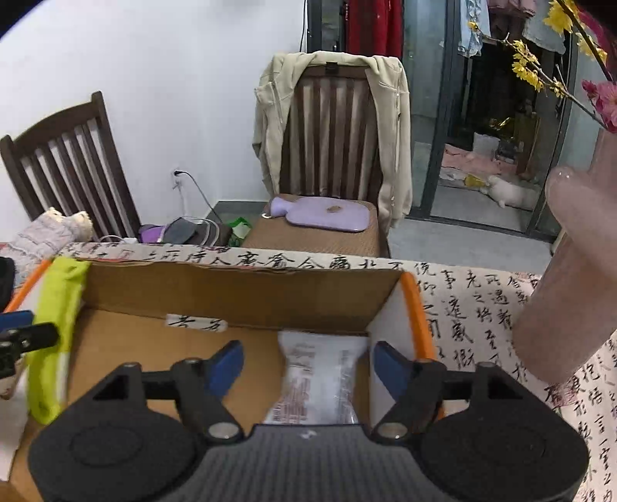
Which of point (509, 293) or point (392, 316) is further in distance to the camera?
point (509, 293)

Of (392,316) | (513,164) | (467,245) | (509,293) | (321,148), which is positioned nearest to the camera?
(392,316)

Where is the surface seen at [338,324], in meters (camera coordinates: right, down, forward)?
(0.021, 0.033, 0.205)

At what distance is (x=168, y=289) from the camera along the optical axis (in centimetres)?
20.1

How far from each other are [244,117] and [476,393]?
1539 millimetres

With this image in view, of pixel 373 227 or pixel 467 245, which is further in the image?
pixel 467 245

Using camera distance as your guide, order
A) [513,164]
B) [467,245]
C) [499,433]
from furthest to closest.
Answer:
1. [513,164]
2. [467,245]
3. [499,433]

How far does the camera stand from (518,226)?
1723 mm

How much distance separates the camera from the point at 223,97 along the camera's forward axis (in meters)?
1.198

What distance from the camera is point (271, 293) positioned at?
193mm

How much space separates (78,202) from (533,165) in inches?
141.80

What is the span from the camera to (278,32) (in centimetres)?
100.1

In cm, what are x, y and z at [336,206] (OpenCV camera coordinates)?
(8.3, -22.9, 88.1)

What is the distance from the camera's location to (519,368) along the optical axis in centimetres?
18.9

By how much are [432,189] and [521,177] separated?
1.654 m

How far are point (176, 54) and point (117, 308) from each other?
1.338 meters

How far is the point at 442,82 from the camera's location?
1.132 m

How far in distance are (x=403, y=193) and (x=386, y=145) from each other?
0.194 meters

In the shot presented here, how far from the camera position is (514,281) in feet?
0.876

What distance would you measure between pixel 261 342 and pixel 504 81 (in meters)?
3.529

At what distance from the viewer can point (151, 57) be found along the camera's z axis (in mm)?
770

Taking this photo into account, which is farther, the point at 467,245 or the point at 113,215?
the point at 467,245

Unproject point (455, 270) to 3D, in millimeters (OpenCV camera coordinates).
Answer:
(156, -10, 281)
